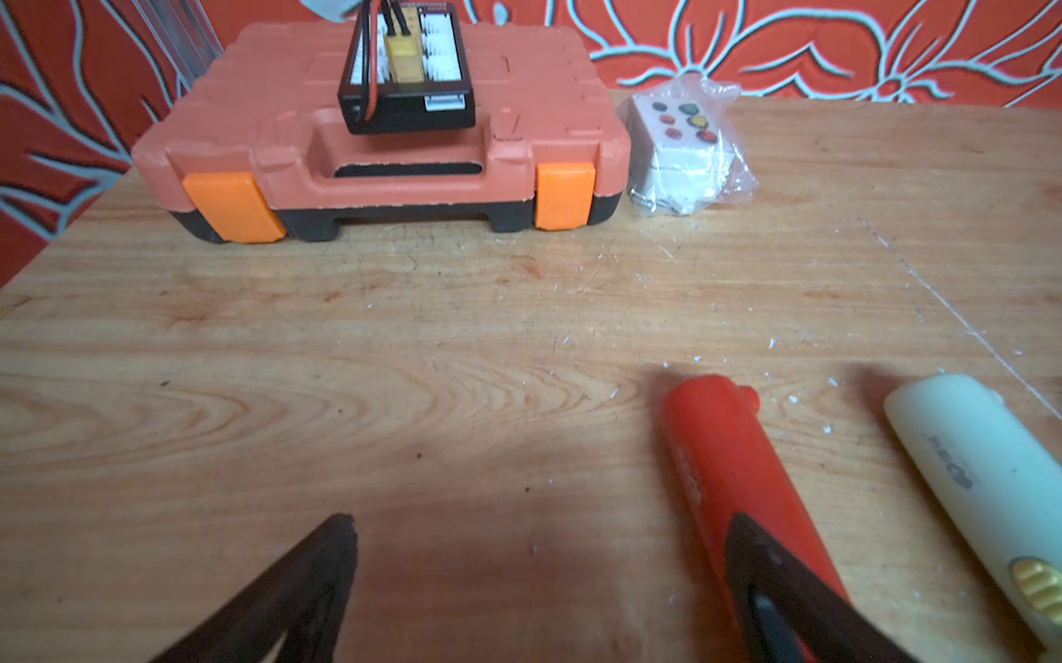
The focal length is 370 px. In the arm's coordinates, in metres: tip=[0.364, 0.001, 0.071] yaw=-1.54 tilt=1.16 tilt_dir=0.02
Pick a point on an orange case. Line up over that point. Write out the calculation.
Orange case: pixel (380, 172)
Going straight down, the gripper lands at: (532, 567)
Error right in the picture ≈ -0.092 m
Error up in the picture ≈ 0.182 m
Picture right, in the arm's axes = (cos(yaw), sin(yaw)) = (cos(-1.54), sin(-1.54)) = (0.031, -1.000)
Picture up, in the arm's axes = (-sin(yaw), cos(yaw)) = (1.000, 0.031)
Move = error right × picture right + error up × picture up = -0.092 × (0.031, -1.000) + 0.182 × (1.000, 0.031) = (0.179, 0.098) m
New position = tip + move = (0.364, 0.001) + (0.179, 0.098) = (0.543, 0.099) m
Distance to move = √(0.179² + 0.098²) = 0.204 m
Lined up before moving (within 0.02 m)? 0.204 ≥ 0.02, so no
